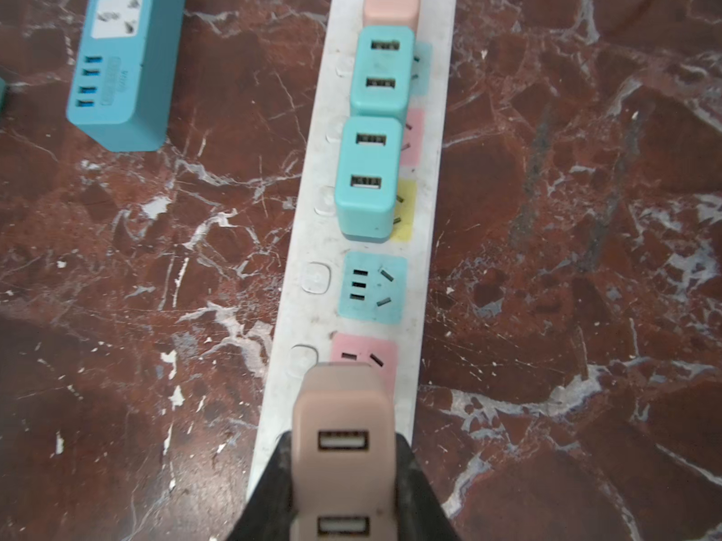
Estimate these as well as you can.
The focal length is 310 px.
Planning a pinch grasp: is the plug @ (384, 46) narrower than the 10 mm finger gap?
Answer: no
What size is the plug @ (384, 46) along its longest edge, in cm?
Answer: Estimated 4.1 cm.
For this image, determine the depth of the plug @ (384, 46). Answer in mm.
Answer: That's 136 mm.
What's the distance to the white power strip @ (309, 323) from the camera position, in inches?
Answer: Estimated at 6.5 in.
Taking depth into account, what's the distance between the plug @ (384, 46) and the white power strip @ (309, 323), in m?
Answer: It comes to 0.129 m.
